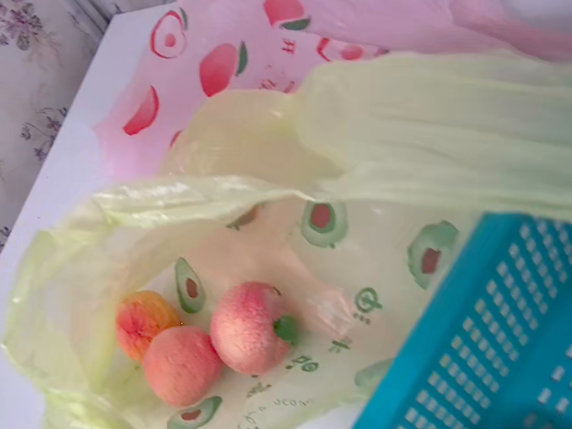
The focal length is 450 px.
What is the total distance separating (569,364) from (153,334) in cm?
29.1

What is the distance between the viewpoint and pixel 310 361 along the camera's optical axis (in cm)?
36.1

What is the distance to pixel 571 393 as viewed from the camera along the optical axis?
311 mm

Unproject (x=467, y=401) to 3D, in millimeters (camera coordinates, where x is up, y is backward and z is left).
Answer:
(-102, -288, -101)

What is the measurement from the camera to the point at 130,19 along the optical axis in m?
0.740

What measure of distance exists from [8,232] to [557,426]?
0.755 metres

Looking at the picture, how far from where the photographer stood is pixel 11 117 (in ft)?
2.269

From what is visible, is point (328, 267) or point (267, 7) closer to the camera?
point (328, 267)

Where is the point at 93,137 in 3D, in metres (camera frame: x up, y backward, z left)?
(0.111, -0.646, 0.286)

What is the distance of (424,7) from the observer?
489 mm

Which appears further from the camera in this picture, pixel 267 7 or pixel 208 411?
pixel 267 7

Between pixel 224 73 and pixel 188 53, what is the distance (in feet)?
0.161

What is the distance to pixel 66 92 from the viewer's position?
0.778m

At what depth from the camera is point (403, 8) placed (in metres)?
0.498

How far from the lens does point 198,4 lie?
1.771 feet

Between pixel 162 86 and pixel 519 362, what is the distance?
0.430 m

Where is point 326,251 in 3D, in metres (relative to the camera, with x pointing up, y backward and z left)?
(-0.029, -0.387, -0.029)

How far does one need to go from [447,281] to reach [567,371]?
0.383ft

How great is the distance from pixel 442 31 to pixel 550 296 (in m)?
0.245

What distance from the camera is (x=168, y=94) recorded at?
1.784 feet
